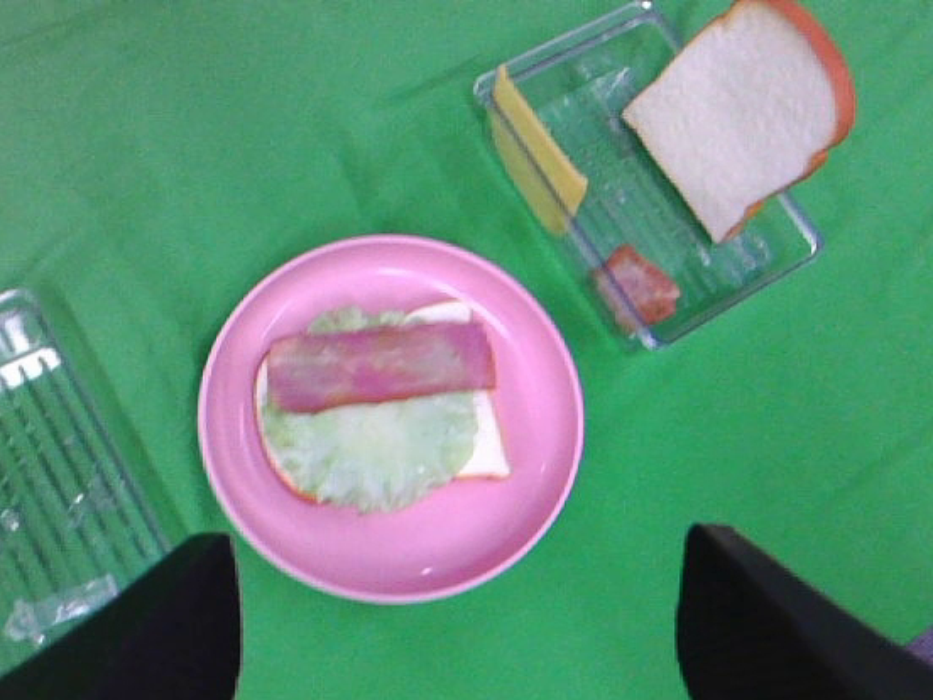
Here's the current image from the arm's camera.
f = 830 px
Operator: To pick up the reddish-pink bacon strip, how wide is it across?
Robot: 4.1 cm
